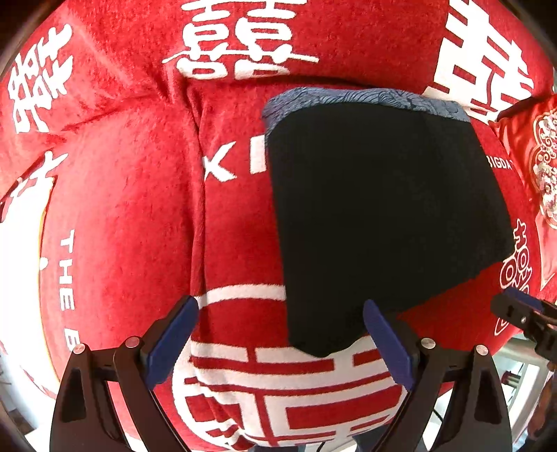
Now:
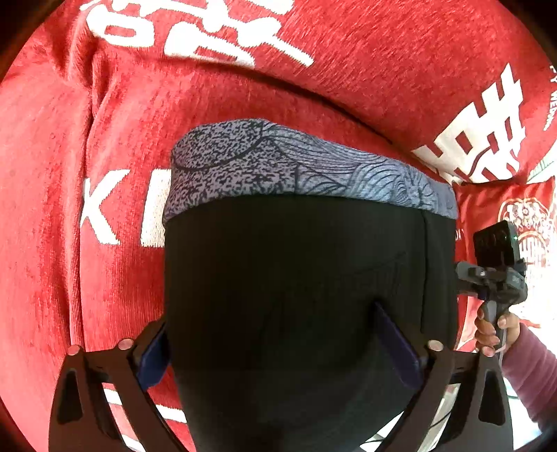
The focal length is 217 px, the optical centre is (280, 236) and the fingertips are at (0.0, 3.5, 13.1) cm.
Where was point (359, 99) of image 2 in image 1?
[358, 71]
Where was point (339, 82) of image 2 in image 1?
[340, 64]
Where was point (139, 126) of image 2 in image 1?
[234, 120]
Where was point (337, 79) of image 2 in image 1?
[338, 63]
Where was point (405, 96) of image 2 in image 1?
[385, 57]
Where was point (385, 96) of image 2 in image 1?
[372, 62]
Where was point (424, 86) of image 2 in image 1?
[395, 44]
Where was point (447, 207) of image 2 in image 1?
[448, 111]
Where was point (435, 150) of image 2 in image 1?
[441, 88]
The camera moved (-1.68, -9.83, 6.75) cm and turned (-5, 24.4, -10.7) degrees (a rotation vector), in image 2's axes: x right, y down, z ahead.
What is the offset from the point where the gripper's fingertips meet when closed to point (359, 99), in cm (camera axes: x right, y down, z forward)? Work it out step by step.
In image 1: (358, 71)
Lens distortion: too large to triangulate
Estimated depth ≈ 14.3 cm
Right of the camera ≈ 6.5 cm
Down from the camera ≈ -11.3 cm
Offset = (right, down, depth) − fingertips = (6.5, -11.3, 14.3) − (0.0, 3.5, 13.1) = (6.5, -14.8, 1.2) cm
Would the fingertips close on that exact spot? no
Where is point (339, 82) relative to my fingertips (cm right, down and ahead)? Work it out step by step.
In image 1: (340, 64)
Lens distortion: too large to triangulate
Estimated depth ≈ 12.7 cm
Right of the camera ≈ 4.4 cm
Down from the camera ≈ -11.5 cm
Offset = (right, down, depth) − fingertips = (4.4, -11.5, 12.7) − (0.0, 3.5, 13.1) = (4.4, -15.0, -0.4) cm
Would the fingertips close on that exact spot? no
